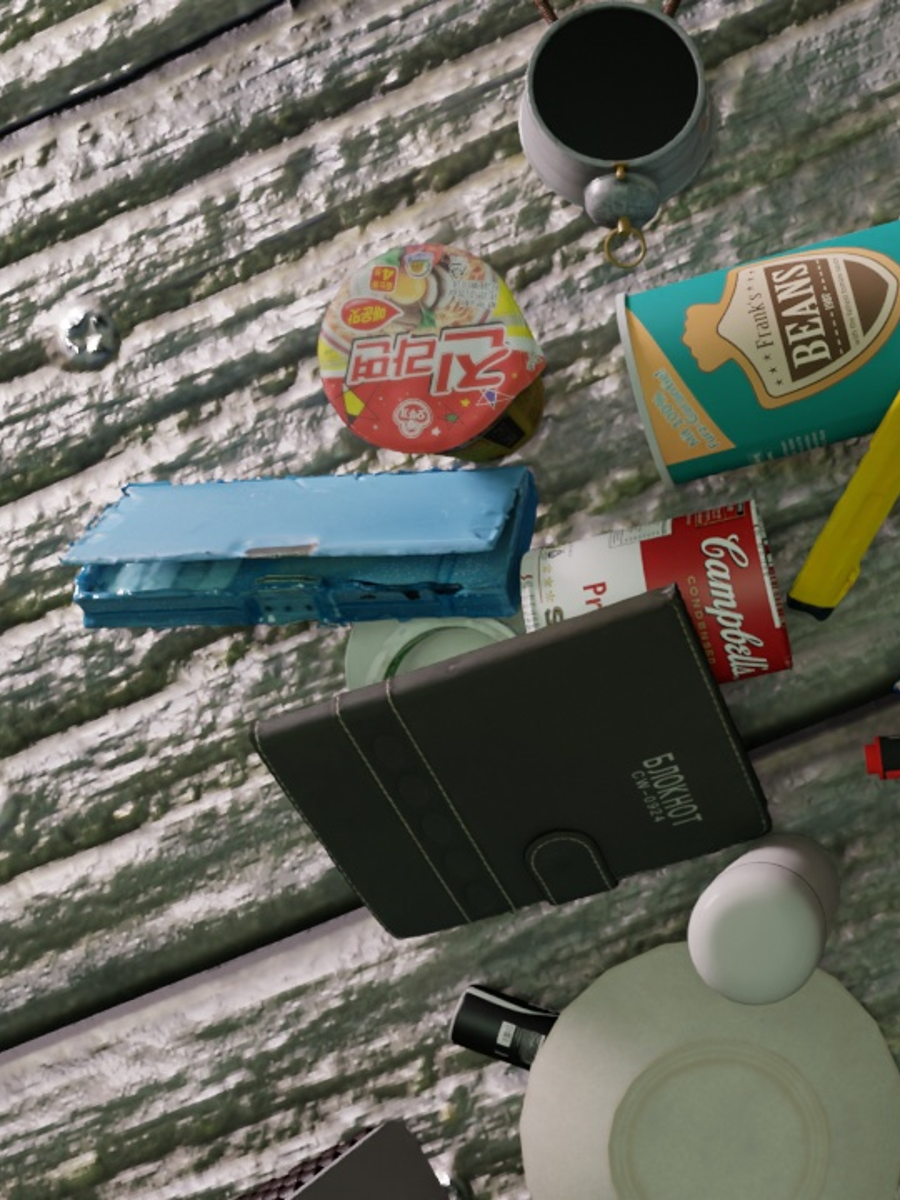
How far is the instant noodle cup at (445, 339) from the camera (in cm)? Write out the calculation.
Opposite edges: (317, 360), (546, 360)
True span across the line of sight ≈ 11.4 cm
Span in pixels = 546 − 317 = 229 px
Focal length ≈ 1530 px
Distance = focal length × true span ÷ span in pixels = 1530 × 11.4 ÷ 229 = 76.2 cm
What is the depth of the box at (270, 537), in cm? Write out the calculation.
Opposite edges: (61, 558), (532, 537)
True span across the line of sight ≈ 24.0 cm
Span in pixels = √((532 − 61)² + (558 − 537)²) = 471 px
Distance = focal length × true span ÷ span in pixels = 1530 × 24.0 ÷ 471 = 78.0 cm
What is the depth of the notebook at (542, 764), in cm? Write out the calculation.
Opposite edges: (318, 840), (728, 708)
True span across the line of sight ≈ 20.7 cm
Span in pixels = √((728 − 318)² + (840 − 708)²) = 431 px
Distance = focal length × true span ÷ span in pixels = 1530 × 20.7 ÷ 431 = 73.5 cm
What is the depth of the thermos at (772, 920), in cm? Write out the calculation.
Opposite edges: (770, 836), (769, 1004)
True span across the line of sight ≈ 7.3 cm
Span in pixels = √((770 − 769)² + (1004 − 836)²) = 168 px
Distance = focal length × true span ÷ span in pixels = 1530 × 7.3 ÷ 168 = 66.5 cm
